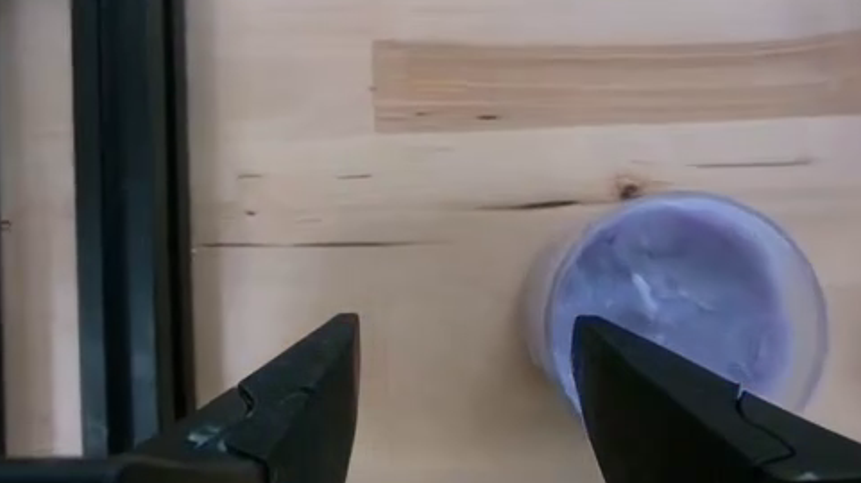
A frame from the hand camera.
> Check whether the end effector's approach axis comes within 1.4 inches of the purple cup at pixel (679, 288). Write 1 for yes and 0 for no.
0
> Depth estimate for the purple cup at pixel (679, 288), please. I need it in inches. Roughly is fine.
Roughly 5 inches.
